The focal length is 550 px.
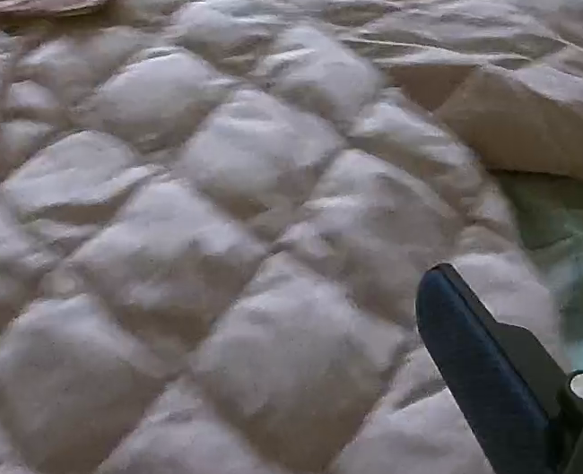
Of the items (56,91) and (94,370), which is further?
(56,91)

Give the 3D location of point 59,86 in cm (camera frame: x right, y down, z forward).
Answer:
(-13.6, -8.6, 29.5)

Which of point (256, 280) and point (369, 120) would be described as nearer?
point (256, 280)

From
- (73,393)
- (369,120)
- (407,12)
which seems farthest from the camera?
(407,12)

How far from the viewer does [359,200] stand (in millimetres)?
244

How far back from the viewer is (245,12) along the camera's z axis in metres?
0.32

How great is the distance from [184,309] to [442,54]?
18.8cm

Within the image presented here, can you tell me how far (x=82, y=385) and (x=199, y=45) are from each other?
8.06 inches

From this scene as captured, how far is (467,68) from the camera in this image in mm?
271

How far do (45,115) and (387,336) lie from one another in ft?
0.72

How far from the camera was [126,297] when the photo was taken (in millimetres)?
222

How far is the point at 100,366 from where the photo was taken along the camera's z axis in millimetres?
207

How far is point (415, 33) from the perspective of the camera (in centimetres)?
29.5

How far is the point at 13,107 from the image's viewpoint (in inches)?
11.22

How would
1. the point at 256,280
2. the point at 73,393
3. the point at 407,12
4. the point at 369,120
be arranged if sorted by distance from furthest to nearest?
the point at 407,12, the point at 369,120, the point at 256,280, the point at 73,393

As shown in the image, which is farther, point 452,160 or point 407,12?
point 407,12

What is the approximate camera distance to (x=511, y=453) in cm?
8.2

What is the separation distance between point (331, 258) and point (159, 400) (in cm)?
9.0

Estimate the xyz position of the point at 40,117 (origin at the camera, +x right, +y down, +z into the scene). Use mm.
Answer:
(-141, -65, 283)

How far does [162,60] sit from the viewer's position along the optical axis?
302 mm

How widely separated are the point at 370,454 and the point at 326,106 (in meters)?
0.17

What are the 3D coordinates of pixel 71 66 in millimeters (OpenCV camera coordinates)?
(-132, -101, 300)

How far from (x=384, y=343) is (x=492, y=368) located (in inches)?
4.83
